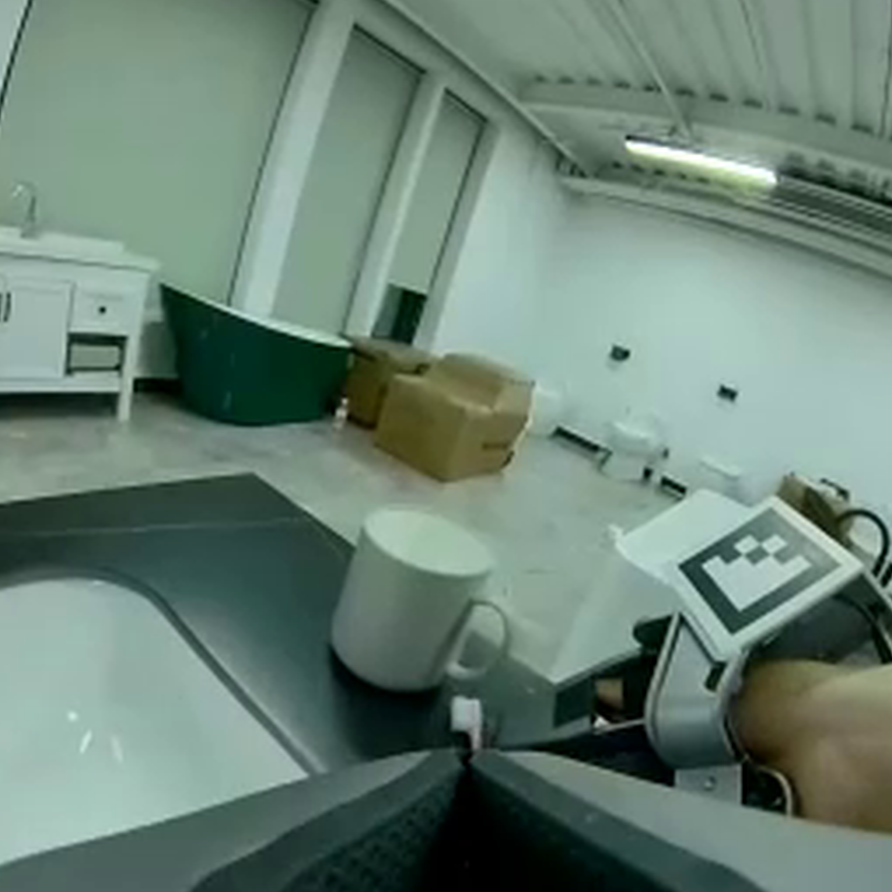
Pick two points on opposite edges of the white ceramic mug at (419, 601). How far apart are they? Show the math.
Actual span ≈ 9.3 cm
Edge pixels: (341, 601), (491, 601)
Apparent span = 491 - 341 = 150 px
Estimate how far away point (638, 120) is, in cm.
357.1
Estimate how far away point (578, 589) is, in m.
2.52
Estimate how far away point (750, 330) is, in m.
4.52
